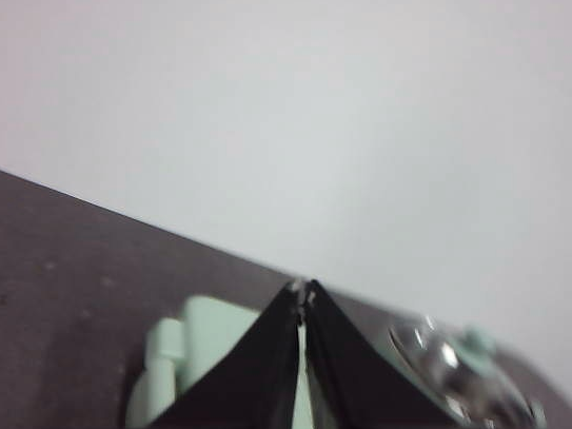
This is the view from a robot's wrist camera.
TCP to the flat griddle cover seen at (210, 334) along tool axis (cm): 23.1
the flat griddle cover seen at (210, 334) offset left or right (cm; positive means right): -7.9
